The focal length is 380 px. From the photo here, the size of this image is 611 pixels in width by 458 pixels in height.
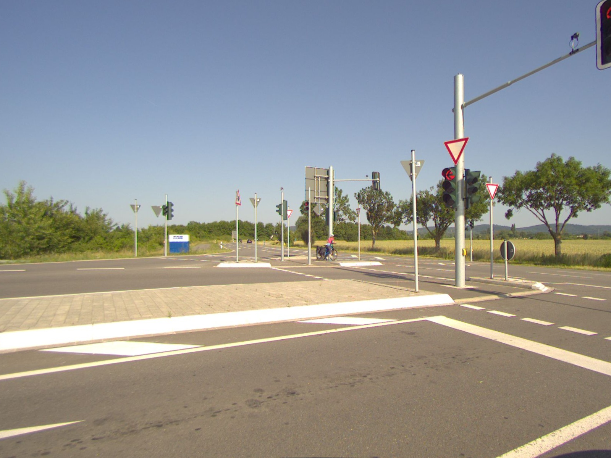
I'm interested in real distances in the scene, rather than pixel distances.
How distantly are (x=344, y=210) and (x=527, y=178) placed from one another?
4056 cm

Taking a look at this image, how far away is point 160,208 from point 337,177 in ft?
38.4

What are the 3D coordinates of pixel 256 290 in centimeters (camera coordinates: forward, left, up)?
(829, 106, -129)

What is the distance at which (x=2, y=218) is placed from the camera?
88.8ft

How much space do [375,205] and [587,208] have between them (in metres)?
29.1

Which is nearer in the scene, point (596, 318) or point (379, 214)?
point (596, 318)

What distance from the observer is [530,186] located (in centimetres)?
3509

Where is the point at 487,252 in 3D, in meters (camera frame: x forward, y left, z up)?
(38.45, -19.04, -2.34)

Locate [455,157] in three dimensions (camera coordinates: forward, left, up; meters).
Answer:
(10.92, -4.42, 2.04)

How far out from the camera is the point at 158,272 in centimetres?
1304

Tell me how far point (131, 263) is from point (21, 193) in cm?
1918

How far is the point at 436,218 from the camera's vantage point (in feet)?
150

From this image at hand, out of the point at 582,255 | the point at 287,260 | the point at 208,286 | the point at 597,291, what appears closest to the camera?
the point at 208,286

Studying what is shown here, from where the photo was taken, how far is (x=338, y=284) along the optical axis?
9.57 m

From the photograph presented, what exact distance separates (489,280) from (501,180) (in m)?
26.0

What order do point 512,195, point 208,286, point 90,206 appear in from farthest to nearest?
1. point 90,206
2. point 512,195
3. point 208,286

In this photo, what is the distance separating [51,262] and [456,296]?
590 inches

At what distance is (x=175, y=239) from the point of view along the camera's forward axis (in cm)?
2937

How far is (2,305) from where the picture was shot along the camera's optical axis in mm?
6275

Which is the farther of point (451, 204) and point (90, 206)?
point (90, 206)

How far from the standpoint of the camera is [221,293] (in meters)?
7.81

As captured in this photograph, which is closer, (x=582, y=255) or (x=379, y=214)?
(x=582, y=255)

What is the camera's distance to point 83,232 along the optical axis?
35911 millimetres
